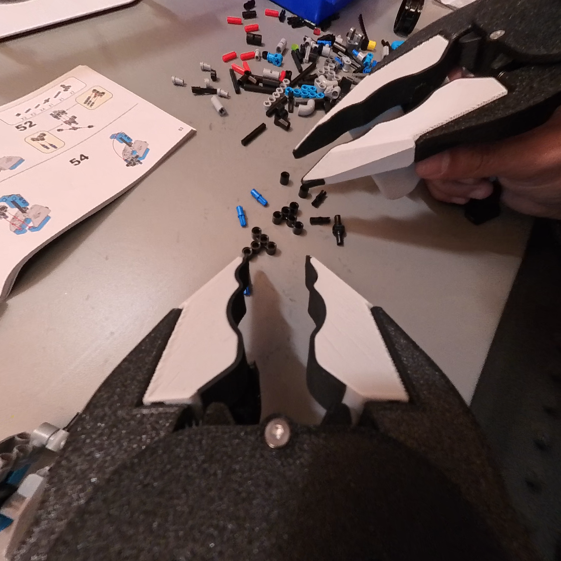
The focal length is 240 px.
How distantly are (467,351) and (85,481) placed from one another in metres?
0.21

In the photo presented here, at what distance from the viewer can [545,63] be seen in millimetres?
104

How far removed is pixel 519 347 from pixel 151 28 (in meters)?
0.44

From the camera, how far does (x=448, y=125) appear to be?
0.11m

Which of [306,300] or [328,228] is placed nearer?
[306,300]

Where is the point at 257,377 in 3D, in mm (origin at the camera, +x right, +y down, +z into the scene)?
(-14, 61, 147)

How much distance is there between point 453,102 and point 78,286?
237mm

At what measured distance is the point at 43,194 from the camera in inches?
6.31

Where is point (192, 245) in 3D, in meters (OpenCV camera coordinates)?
(-0.064, -0.026, 0.171)

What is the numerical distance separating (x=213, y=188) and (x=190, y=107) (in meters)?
0.09

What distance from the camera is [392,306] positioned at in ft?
0.57

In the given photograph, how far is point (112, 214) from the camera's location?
172mm

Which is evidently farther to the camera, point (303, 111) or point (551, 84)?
point (303, 111)

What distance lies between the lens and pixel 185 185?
187 millimetres

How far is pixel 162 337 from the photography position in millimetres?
79

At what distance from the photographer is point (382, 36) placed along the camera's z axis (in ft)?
0.95

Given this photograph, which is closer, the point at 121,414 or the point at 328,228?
the point at 121,414

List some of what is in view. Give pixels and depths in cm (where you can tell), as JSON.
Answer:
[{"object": "grey table", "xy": [121, 303], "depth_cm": 15.2}, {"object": "blue pin", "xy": [247, 290]}, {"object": "blue bin", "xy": [309, 9], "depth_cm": 27.0}]
